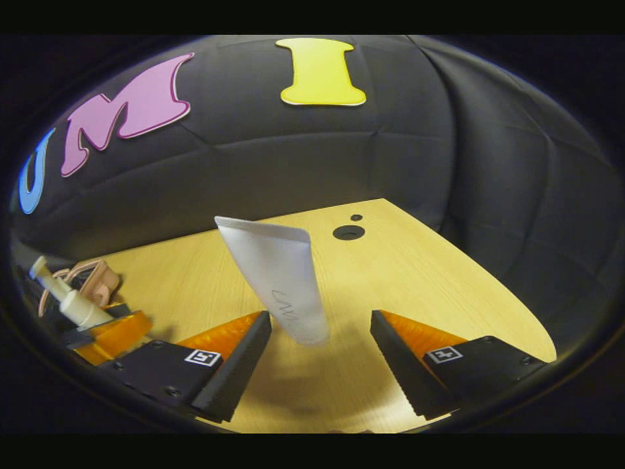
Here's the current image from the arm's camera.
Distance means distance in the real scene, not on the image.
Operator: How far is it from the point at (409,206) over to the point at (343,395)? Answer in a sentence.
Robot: Between the point at (409,206) and the point at (343,395), the distance is 519 millimeters.
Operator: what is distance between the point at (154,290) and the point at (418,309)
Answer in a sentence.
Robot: The straight-line distance between the point at (154,290) and the point at (418,309) is 372 millimeters.
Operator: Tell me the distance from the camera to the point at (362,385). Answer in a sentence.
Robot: Measured from the camera, the point at (362,385) is 103 millimeters away.
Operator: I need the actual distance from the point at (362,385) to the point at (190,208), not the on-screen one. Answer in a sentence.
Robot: A straight line from the point at (362,385) to the point at (190,208) would be 433 millimeters long.
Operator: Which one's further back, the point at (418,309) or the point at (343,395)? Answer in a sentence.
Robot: Measured from the camera, the farther of the point at (418,309) and the point at (343,395) is the point at (418,309).
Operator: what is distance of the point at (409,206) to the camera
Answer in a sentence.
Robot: From where the picture was taken, the point at (409,206) is about 492 millimeters away.
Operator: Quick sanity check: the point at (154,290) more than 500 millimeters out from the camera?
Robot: No.
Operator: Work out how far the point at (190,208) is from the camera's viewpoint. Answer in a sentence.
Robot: The depth of the point at (190,208) is 351 millimeters.
